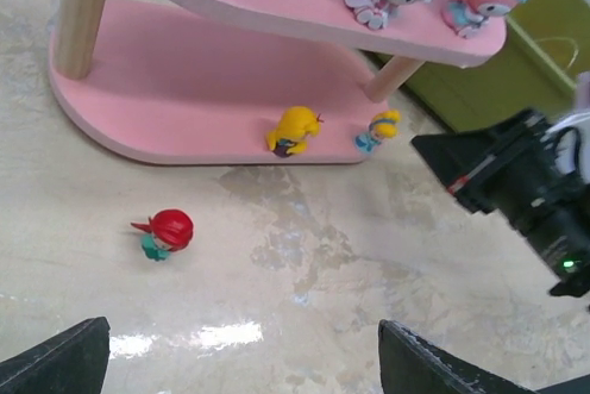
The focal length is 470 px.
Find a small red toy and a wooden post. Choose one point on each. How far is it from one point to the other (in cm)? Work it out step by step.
Small red toy: pixel (168, 230), depth ≈ 35.7 cm
Wooden post: pixel (73, 39), depth ≈ 35.1 cm
Gap in the image plane ≈ 16.3 cm
Depth gap = 35.7 - 35.1 = 0.6 cm
Straight-line distance = sqrt(gap in the image plane^2 + depth gap^2) = sqrt(16.3^2 + 0.6^2) = 16.3 cm
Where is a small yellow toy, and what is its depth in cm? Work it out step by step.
Location: (300, 123)
Edge pixels: (276, 155), (311, 110)
Span in the image = sqrt((311 - 276)^2 + (155 - 110)^2) = 57 px
True span ≈ 5.6 cm
Depth = focal length * true span / span in the image = 470 * 5.6 / 57 = 46.2 cm
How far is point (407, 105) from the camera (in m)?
0.661
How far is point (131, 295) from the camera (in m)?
0.374
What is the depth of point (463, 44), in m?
0.383
